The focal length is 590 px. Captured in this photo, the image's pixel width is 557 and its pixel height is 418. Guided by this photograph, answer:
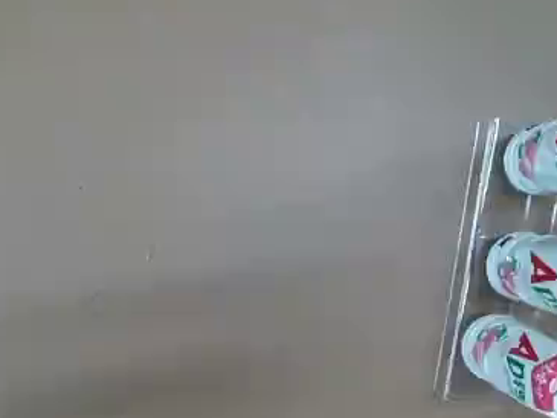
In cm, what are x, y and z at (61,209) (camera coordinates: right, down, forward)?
(-22.4, 0.1, 60.5)

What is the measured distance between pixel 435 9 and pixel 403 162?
153 millimetres

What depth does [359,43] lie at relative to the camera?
0.614 meters

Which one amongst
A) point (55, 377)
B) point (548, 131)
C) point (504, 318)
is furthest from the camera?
point (55, 377)

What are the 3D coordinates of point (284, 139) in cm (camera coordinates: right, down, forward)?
(0.6, -6.9, 61.2)

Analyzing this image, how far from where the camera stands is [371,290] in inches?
24.16

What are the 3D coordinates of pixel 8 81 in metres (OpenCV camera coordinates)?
(-0.275, -0.129, 0.604)

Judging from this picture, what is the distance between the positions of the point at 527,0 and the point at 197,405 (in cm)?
53.0

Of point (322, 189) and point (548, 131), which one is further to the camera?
point (322, 189)

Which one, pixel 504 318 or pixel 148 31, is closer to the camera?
pixel 504 318

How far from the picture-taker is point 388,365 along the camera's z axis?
0.614 metres

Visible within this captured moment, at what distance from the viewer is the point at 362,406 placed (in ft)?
2.011

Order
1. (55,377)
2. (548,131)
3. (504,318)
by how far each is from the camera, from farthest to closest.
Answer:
1. (55,377)
2. (504,318)
3. (548,131)

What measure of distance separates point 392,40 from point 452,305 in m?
0.276

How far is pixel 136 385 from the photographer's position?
0.607m

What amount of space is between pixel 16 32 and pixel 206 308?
340mm

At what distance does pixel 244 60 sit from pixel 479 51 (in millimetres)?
235

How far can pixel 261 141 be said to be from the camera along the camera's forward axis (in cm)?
61.1

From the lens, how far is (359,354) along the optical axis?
61.3cm

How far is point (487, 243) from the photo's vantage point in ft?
2.018

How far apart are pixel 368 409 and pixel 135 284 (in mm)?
280

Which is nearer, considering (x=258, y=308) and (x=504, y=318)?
(x=504, y=318)

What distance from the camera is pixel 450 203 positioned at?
24.24 inches
